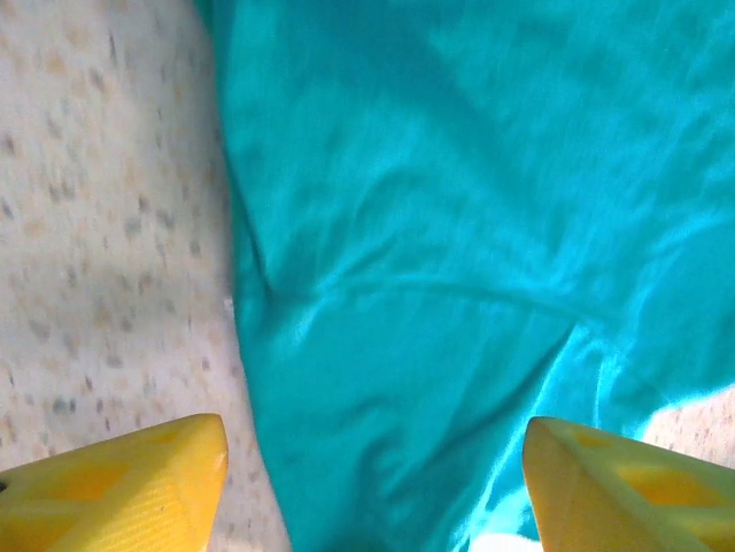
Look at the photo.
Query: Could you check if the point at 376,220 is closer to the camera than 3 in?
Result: no
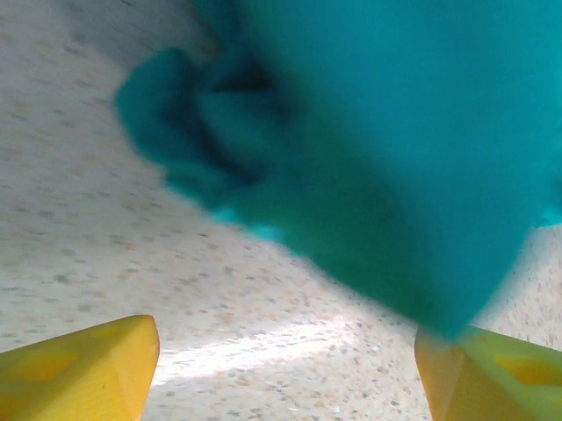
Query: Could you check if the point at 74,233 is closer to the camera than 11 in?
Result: yes
